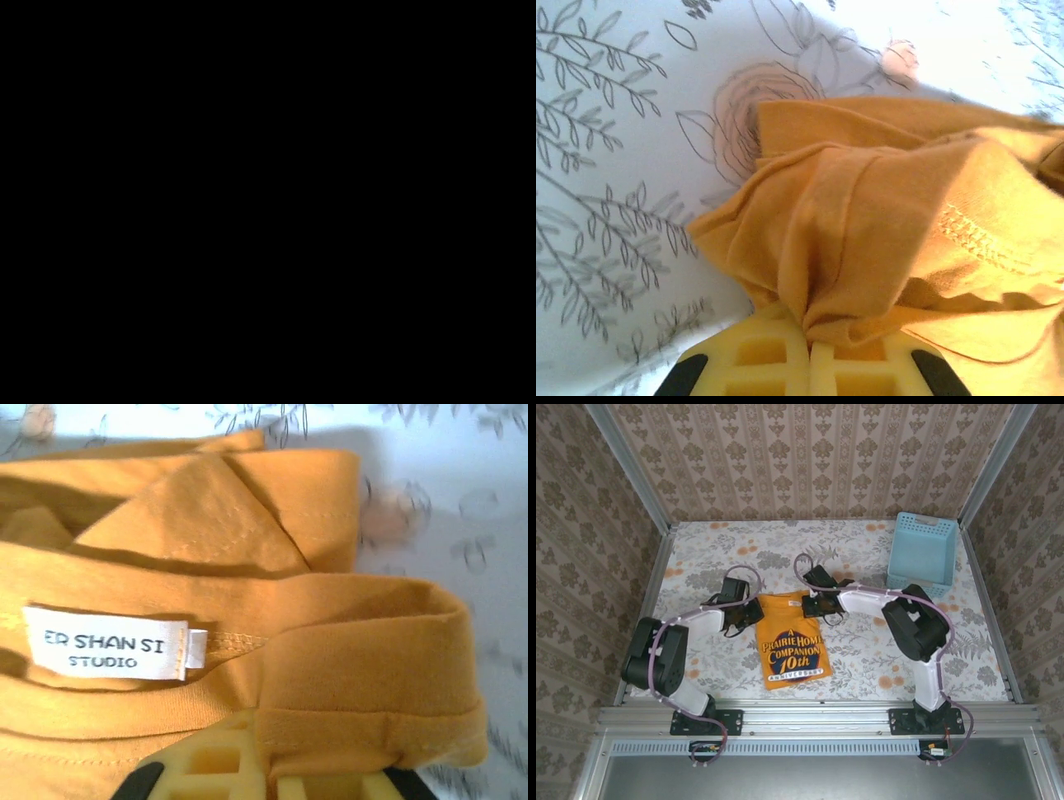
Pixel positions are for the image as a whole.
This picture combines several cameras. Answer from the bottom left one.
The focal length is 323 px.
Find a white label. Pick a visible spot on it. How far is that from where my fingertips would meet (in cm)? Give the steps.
Where the fingertips would meet: pixel (270, 724), depth ≈ 9.3 cm
White label: pixel (108, 642), depth ≈ 8.1 cm
Forward = object depth - fingertip depth = 8.1 - 9.3 = -1.2 cm
Right of the fingertips ≈ -4.1 cm
Down from the fingertips ≈ -2.5 cm
Straight-line distance = √(forward² + right² + down²) = √((-1.2)² + (-4.1)² + (-2.5)²) = 4.9 cm
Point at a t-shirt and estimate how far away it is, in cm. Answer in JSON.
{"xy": [248, 603], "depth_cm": 8.4}
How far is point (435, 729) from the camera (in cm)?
6.1
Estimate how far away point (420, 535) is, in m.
0.086
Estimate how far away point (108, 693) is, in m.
0.087
